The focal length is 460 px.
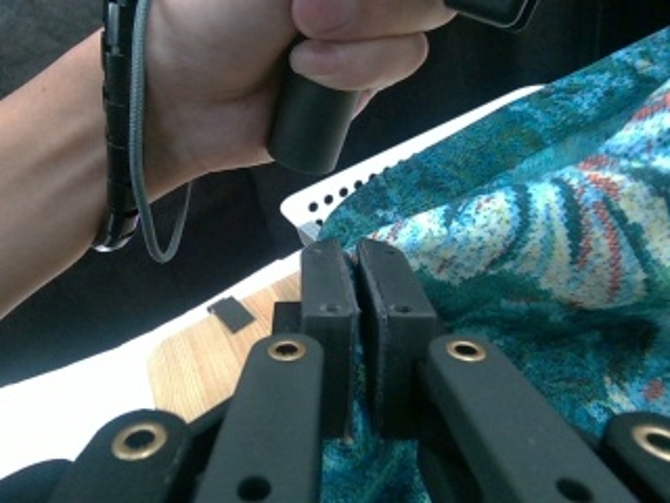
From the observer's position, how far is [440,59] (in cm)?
121.0

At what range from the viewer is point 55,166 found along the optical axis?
14.8 cm

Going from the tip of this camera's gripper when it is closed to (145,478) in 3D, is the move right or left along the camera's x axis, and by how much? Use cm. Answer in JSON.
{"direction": "left", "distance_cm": 2.3}

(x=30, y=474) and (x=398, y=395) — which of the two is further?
(x=30, y=474)

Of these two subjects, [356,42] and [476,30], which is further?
[476,30]

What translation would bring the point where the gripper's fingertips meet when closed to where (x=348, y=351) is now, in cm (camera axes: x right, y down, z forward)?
(0.0, 0.9, -3.3)

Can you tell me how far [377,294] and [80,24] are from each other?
923mm

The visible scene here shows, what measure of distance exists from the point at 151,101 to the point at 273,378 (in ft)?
0.355

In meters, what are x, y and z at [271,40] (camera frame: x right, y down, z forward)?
(-0.018, -0.059, 0.126)

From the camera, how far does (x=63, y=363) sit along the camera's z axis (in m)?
0.985

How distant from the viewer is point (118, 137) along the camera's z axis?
0.134 m

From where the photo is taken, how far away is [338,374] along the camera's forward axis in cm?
8.0

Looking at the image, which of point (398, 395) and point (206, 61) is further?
point (206, 61)

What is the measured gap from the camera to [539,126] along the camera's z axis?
14.3 centimetres

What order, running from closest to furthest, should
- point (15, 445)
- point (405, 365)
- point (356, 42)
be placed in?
1. point (405, 365)
2. point (356, 42)
3. point (15, 445)

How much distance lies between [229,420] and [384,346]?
31 mm

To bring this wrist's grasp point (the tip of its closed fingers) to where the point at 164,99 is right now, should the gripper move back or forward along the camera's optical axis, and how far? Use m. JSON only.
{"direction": "forward", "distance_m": 0.024}

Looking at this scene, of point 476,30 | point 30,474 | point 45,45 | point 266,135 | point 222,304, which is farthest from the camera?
point 476,30

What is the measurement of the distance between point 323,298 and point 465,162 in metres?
0.072

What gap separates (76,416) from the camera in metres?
1.112

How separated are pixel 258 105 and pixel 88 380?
1.179m

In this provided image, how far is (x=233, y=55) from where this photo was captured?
12.7 cm

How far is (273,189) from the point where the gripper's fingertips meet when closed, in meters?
1.023

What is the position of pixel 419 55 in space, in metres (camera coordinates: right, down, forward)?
(0.025, -0.057, 0.134)

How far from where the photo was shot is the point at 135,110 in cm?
13.0

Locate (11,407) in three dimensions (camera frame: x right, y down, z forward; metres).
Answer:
(-0.761, 0.368, 1.016)

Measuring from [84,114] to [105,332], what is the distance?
3.261ft
